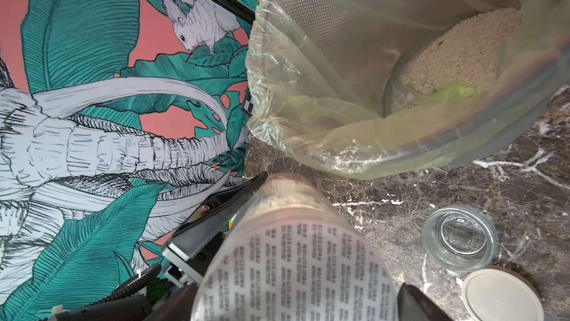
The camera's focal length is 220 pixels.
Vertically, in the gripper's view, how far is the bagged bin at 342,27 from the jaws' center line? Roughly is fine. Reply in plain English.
Should be 0.12 m up.
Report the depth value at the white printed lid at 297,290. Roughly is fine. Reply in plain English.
About 0.08 m.
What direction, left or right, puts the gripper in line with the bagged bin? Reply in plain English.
For the bagged bin, it's right.
